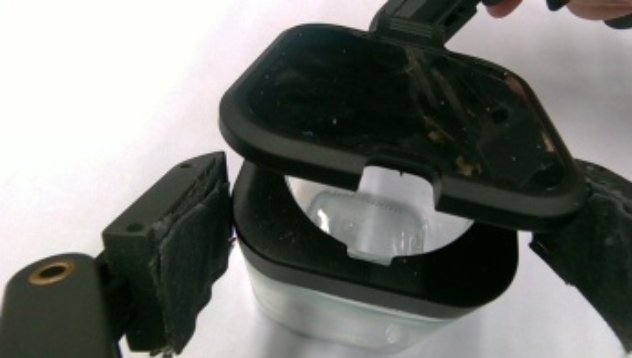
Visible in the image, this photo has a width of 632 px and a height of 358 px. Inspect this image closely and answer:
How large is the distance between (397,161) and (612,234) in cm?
4.5

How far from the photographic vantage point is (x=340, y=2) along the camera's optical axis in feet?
0.909

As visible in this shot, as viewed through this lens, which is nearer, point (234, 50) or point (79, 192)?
point (79, 192)

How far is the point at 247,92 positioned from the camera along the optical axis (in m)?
0.081

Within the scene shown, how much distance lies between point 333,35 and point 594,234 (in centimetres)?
7.4

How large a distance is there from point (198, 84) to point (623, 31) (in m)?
0.310

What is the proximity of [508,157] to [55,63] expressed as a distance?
0.251m

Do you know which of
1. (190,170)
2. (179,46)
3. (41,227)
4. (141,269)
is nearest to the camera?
(141,269)

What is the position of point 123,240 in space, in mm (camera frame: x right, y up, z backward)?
(-31, -10, -67)

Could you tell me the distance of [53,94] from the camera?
0.220 meters

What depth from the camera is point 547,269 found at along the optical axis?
176mm

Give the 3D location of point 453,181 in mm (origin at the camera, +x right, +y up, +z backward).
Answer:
(24, 0, -68)

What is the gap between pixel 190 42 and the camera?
24.7 cm

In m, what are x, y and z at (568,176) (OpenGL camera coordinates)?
(0.047, 0.000, -0.070)

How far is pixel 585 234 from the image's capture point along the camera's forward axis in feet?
0.259

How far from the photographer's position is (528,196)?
67 mm

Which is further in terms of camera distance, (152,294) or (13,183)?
(13,183)

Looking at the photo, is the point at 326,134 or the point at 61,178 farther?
the point at 61,178

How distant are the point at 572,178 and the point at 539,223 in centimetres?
1.1

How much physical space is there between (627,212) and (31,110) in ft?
0.833

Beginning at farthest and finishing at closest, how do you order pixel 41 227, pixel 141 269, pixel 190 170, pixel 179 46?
1. pixel 179 46
2. pixel 41 227
3. pixel 190 170
4. pixel 141 269

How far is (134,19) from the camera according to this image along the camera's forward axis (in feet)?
0.840

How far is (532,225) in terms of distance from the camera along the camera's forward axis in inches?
2.68
